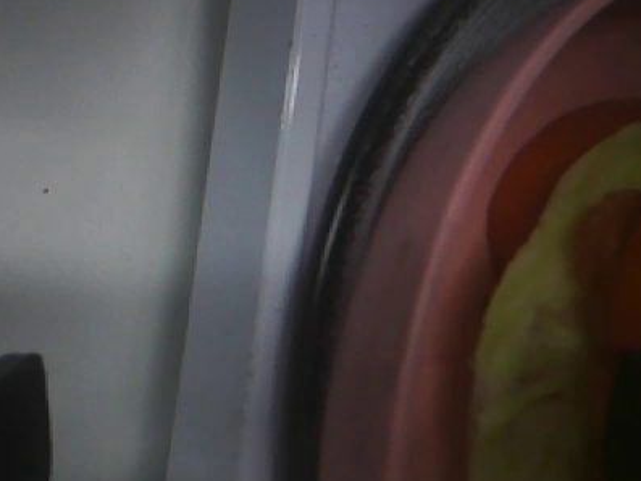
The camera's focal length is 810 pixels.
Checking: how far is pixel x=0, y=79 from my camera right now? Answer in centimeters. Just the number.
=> 16.6
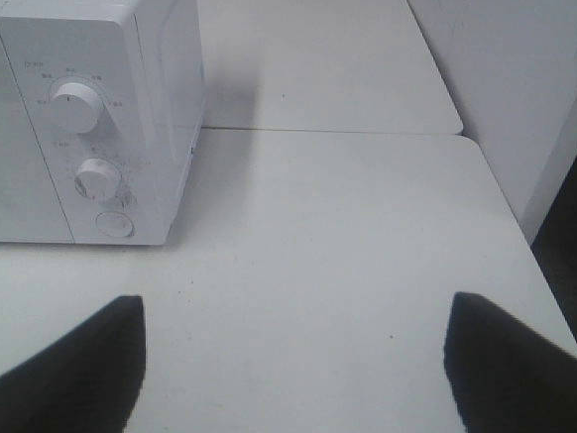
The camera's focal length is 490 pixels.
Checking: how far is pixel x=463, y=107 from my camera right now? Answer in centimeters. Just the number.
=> 76.1
